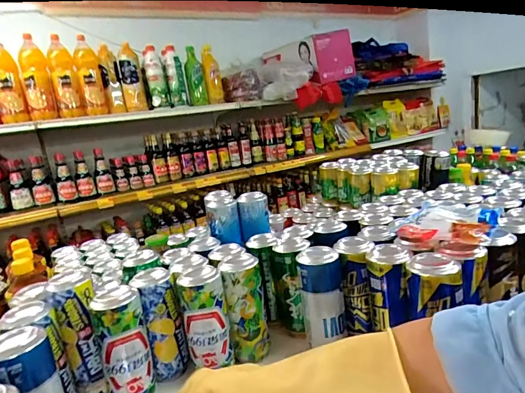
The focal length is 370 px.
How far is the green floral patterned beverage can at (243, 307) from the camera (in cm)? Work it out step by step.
Endpoints: (237, 253), (257, 362)
True size ≈ 17.3 cm
Size in pixels = √((257 − 237)² + (362 − 253)²) = 111 px
Distance from the camera = focal length × true size ÷ size in pixels = 370 × 17.3 ÷ 111 = 57.7 cm
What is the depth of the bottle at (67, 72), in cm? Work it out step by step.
Endpoints: (53, 33), (73, 117)
True size ≈ 37.1 cm
Size in pixels = √((73 − 53)² + (117 − 33)²) = 86 px
Distance from the camera = focal length × true size ÷ size in pixels = 370 × 37.1 ÷ 86 = 159.6 cm
